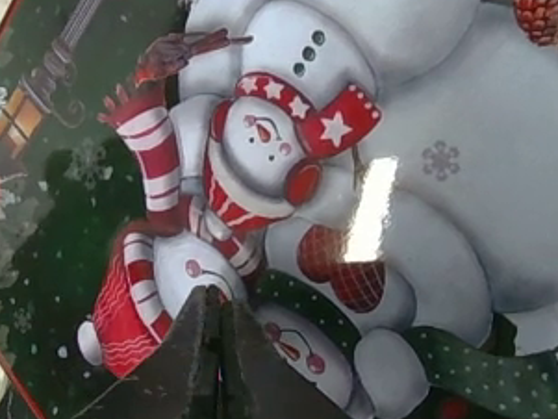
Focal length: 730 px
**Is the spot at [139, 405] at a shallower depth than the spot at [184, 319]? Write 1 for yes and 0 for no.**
1

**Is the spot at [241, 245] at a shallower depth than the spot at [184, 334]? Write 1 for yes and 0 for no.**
0

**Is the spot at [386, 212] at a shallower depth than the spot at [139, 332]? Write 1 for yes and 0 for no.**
1

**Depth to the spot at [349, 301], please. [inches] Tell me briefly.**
Close to 5.4 inches.

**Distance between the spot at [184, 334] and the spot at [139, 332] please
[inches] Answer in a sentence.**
I get 2.1 inches.

